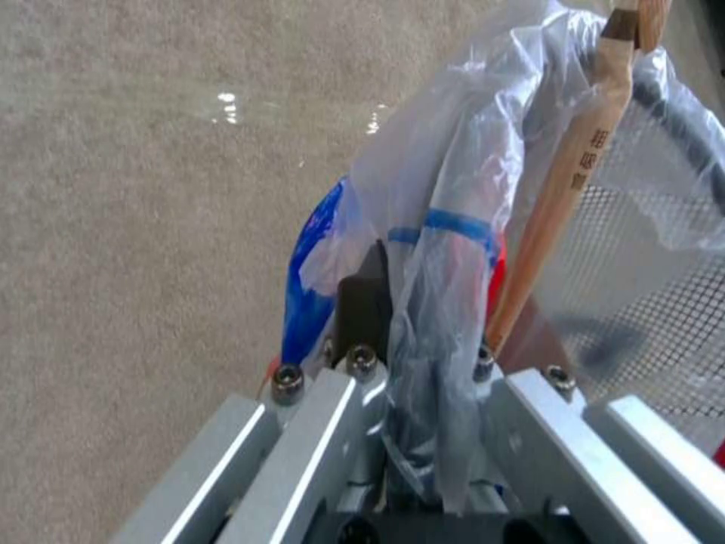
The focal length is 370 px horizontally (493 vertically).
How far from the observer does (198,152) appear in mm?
436

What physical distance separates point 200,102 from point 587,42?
444mm

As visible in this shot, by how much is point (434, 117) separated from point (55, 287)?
0.39 metres

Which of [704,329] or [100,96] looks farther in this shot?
[100,96]

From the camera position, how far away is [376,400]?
0.302ft

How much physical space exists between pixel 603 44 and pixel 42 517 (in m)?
0.44

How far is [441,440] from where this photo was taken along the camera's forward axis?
94 millimetres

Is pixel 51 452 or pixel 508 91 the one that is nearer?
pixel 508 91

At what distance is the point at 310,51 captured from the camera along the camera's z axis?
54.9 cm

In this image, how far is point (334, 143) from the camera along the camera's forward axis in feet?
1.75

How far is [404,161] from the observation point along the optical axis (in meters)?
0.11

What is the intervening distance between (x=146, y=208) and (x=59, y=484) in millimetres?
206

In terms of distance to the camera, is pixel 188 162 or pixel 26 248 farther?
pixel 188 162

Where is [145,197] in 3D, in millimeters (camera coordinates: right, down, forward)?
(-234, -60, 397)

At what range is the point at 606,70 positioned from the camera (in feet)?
0.36

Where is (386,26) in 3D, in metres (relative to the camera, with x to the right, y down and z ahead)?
(0.042, -0.319, 0.643)

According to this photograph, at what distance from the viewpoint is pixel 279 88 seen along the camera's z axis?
50.9 centimetres
